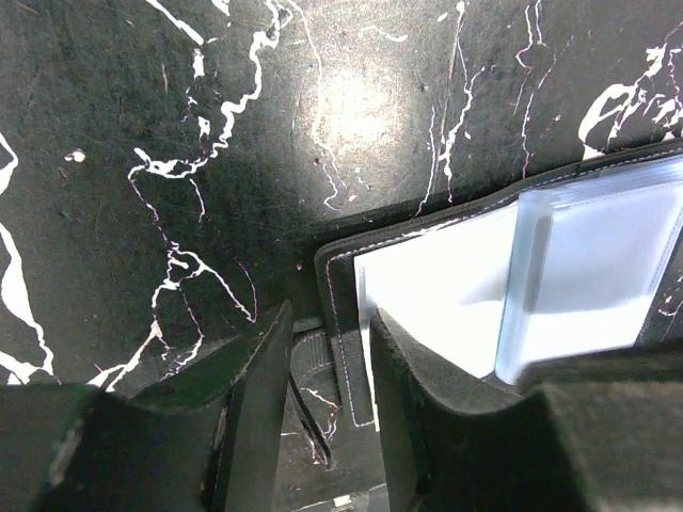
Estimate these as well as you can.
Query: Which one is closer to the lens, the surface at 606,305 or the surface at 183,495, in this image?
Result: The surface at 183,495 is closer.
Query: please estimate depth for the surface at 510,299
Result: That's 170 mm.
Query: the surface at 617,241 vs the surface at 503,123, which is further away
Result: It's the surface at 617,241.
Query: Find the depth of the surface at 235,155.
Result: The surface at 235,155 sits about 114 mm away.
